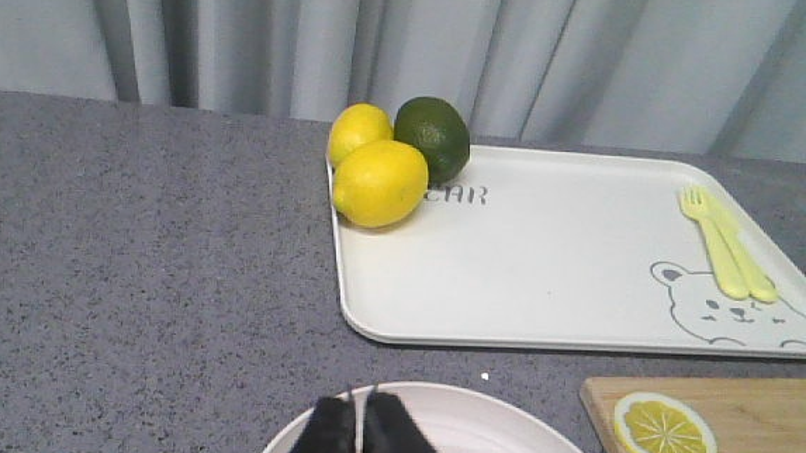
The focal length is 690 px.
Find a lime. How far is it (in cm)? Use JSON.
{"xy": [429, 124], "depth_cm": 57.1}
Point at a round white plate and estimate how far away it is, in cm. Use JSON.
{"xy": [470, 426], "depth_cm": 38.9}
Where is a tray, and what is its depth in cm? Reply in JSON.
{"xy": [550, 248], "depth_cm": 55.6}
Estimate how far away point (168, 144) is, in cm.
60.5
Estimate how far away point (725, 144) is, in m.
0.775
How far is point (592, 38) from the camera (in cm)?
66.2
